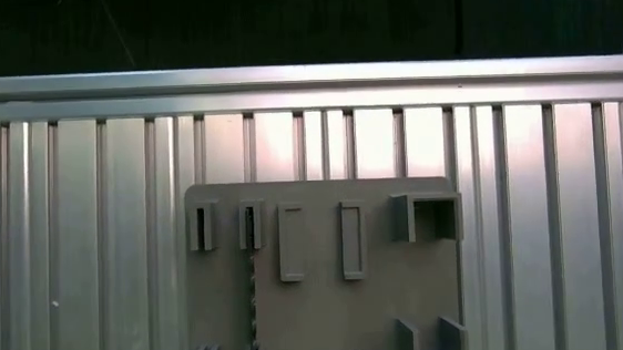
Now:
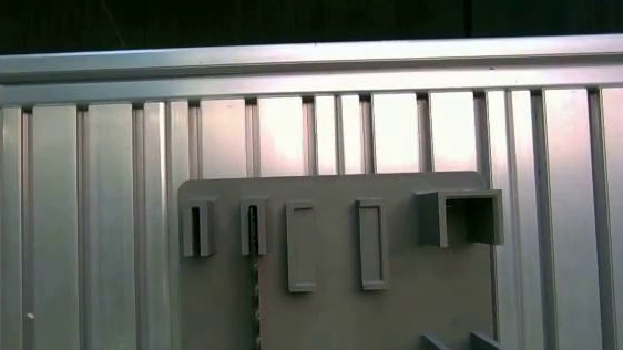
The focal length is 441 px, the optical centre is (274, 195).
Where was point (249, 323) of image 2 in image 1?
[246, 308]
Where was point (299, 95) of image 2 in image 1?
[290, 110]
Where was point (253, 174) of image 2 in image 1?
[250, 179]
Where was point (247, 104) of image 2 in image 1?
[245, 118]
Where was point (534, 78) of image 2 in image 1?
[495, 95]
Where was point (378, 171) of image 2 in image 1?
[359, 176]
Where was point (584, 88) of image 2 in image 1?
[539, 104]
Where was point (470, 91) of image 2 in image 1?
[439, 107]
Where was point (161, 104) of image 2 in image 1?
[169, 118]
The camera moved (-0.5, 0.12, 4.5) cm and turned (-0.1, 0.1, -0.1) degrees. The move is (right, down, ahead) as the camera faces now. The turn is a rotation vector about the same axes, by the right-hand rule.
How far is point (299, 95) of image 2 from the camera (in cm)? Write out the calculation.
Same point in image 1: (290, 110)
Lens distortion: small
Without the rotation = (290, 110) rotated by (0.1, -0.1, 0.1) degrees = (289, 109)
Parallax in y = 109 - 95 = 14 px
Pixels from centre = 109 - 195 = -86 px
Depth = (focal length * move down - pixels from centre * move ahead) / parallax = (441 * 0.12 - (-86) * 4.5) / 14 = (52.92 - (-387)) / 14 = 439.92 / 14 = 31.4 cm
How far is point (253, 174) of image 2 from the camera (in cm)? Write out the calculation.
Same point in image 1: (250, 179)
Lens distortion: small
Without the rotation = (250, 179) rotated by (0.1, -0.1, 0.1) degrees = (249, 178)
Parallax in x = 249 - 253 = -4 px, too small to triangulate
Estimated depth: about 30.5 cm
